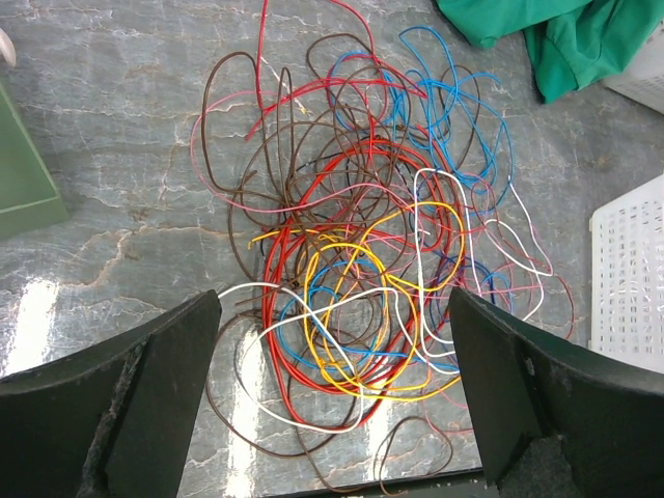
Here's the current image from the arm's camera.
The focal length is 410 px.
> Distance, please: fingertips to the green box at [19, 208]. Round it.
16 centimetres.
